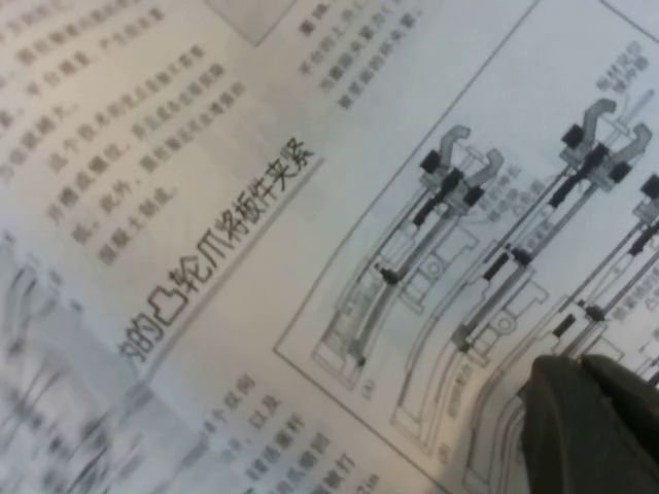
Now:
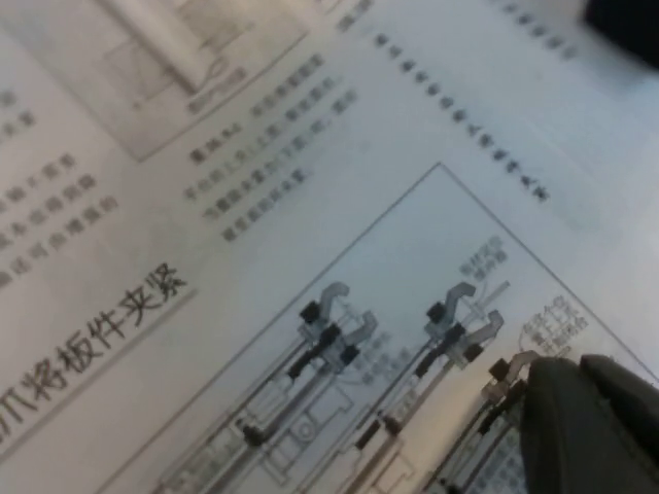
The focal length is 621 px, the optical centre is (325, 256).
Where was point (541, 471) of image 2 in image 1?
on the gripper
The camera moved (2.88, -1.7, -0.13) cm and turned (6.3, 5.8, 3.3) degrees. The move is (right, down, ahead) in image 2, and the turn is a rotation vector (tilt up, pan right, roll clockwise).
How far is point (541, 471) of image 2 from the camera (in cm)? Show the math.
Same point in image 1: it moves with the camera, so can't triangulate
Depth by eye ≈ 10.0 cm
